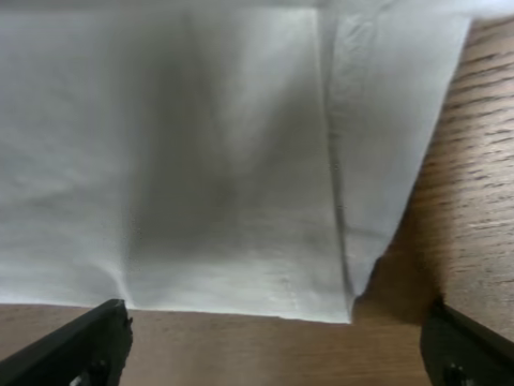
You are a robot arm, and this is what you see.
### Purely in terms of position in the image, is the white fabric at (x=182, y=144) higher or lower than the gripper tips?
higher

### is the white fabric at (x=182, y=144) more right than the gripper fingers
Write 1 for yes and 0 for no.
0

